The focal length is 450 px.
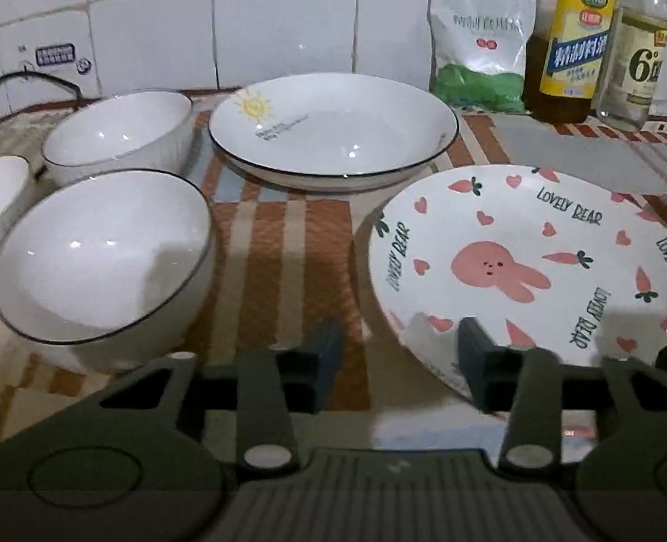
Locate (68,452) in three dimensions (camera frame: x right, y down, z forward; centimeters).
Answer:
(-4.5, 3.1, 6.0)

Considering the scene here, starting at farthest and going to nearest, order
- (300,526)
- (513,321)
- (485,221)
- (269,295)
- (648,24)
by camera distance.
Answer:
1. (648,24)
2. (485,221)
3. (269,295)
4. (513,321)
5. (300,526)

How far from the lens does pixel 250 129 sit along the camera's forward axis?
368 mm

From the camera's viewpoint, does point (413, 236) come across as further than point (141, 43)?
No

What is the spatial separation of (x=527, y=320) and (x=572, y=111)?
0.316m

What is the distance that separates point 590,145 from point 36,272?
1.548 feet

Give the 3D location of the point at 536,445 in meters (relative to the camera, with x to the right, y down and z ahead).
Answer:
(0.031, 0.029, 0.063)

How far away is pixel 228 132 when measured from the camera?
0.345 m

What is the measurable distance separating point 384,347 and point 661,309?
0.536ft

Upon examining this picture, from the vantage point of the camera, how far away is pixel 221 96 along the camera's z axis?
44.0 cm

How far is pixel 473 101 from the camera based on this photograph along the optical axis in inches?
16.35

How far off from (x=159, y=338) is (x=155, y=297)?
5.4 cm

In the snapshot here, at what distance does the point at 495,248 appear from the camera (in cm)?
25.7

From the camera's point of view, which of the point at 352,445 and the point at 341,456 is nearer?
the point at 341,456

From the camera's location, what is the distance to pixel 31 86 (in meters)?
0.430

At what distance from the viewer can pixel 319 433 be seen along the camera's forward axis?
0.599 feet

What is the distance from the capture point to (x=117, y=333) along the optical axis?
15.1 centimetres

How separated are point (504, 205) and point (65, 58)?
500 mm

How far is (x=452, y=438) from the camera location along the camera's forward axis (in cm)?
17.9

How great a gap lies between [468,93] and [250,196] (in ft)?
0.823

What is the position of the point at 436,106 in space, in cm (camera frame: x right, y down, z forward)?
(8.8, -14.2, 36.2)

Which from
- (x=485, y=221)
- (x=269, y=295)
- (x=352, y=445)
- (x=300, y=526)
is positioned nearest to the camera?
(x=300, y=526)
